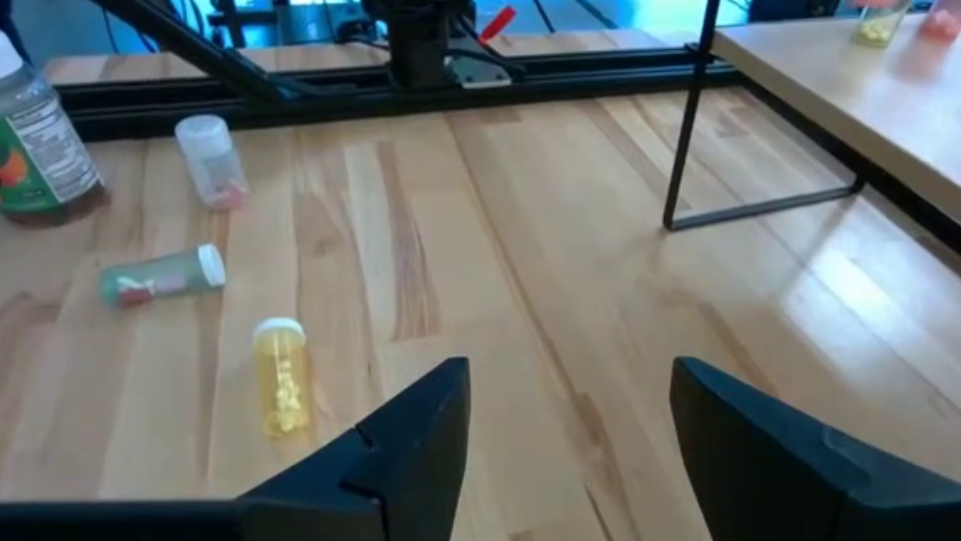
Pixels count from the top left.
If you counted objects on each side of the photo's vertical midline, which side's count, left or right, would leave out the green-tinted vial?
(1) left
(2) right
2
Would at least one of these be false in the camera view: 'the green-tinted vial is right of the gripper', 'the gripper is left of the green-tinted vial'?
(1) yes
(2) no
1
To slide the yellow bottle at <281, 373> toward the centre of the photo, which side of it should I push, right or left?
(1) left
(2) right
1
